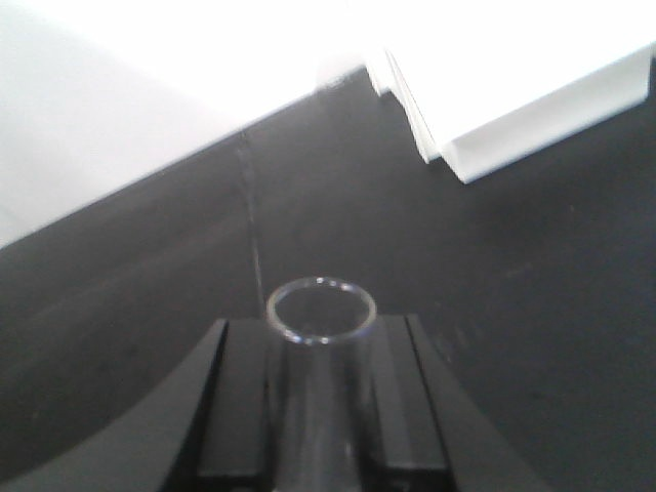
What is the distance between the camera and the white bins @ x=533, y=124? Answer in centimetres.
Looks like 32.7 centimetres.
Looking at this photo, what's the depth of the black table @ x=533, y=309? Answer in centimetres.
26.8 centimetres from the camera.
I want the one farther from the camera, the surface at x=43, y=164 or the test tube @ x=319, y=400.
The surface at x=43, y=164, it's more distant.
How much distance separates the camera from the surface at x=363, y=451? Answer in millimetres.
81 millimetres from the camera.
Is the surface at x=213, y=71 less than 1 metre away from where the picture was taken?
yep
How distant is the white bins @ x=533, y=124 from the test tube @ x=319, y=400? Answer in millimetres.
Somewhere around 291 millimetres.
